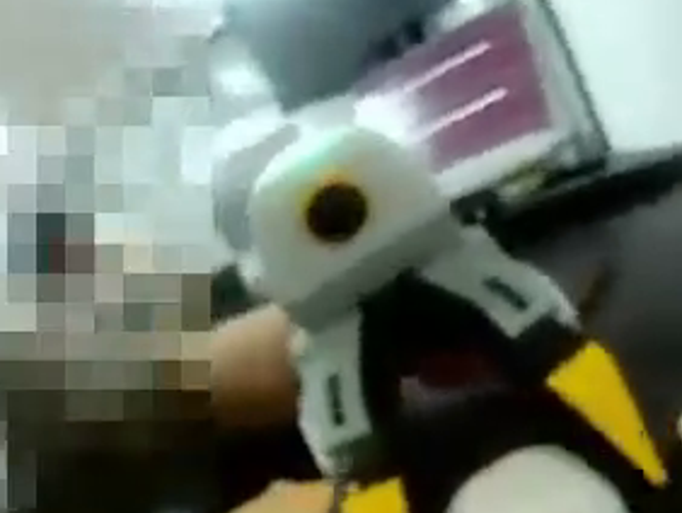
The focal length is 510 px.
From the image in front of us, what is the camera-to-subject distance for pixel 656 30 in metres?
1.114

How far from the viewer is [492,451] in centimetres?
19.9

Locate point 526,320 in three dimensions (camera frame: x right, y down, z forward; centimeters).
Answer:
(6.1, 2.1, 16.1)

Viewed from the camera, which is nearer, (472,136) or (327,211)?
(327,211)

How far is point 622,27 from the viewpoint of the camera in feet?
4.425

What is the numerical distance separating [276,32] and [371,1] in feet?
0.798

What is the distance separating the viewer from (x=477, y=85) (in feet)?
2.445

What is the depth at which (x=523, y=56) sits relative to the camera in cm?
67.5

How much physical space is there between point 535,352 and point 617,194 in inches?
49.29

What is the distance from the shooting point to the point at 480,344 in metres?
0.187

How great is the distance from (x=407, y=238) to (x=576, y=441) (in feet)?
0.329

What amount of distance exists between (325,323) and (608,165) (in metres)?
1.388

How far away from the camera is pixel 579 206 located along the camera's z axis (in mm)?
1240

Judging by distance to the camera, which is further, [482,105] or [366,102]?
[366,102]

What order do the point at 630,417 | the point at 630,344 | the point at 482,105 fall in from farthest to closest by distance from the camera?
the point at 482,105
the point at 630,344
the point at 630,417

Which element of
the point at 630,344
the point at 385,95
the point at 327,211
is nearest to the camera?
the point at 327,211

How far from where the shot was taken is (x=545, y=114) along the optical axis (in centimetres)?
66.3

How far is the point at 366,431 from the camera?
162 millimetres

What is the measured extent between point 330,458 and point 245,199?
0.103m

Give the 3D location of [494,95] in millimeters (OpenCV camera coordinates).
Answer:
(214, -248, 724)

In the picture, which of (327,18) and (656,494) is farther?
(327,18)

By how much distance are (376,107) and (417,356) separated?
0.774m

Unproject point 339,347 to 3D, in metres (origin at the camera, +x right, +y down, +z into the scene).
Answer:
(-0.001, 0.035, 0.201)
